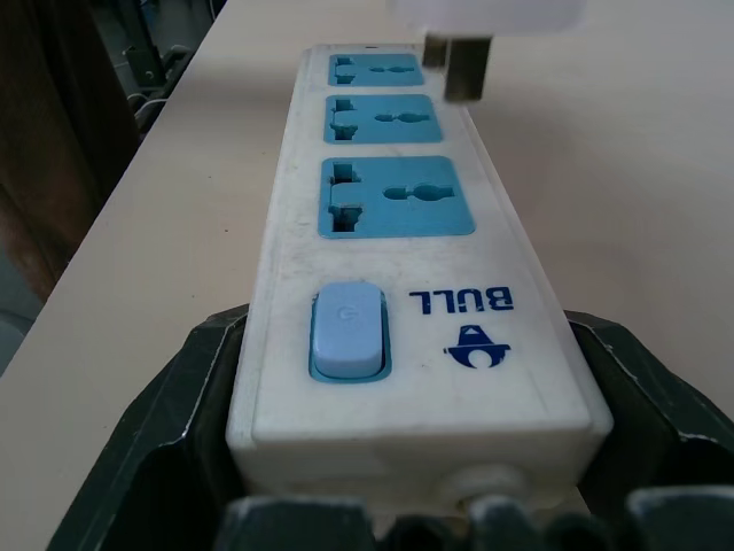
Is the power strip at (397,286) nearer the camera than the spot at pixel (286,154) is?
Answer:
Yes.
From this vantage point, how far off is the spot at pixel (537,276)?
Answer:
About 0.079 meters.
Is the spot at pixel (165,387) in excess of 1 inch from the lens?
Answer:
Yes.
